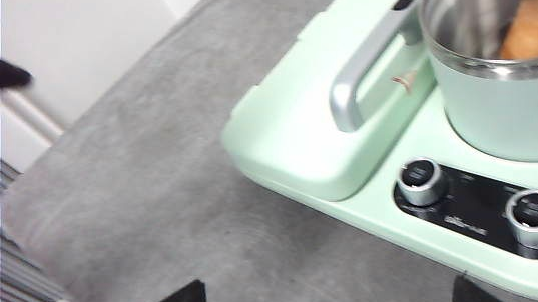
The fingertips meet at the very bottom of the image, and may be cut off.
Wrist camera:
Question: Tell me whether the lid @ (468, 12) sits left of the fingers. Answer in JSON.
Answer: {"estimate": false}

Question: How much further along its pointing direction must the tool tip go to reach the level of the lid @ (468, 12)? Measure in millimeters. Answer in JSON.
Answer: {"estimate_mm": 265}

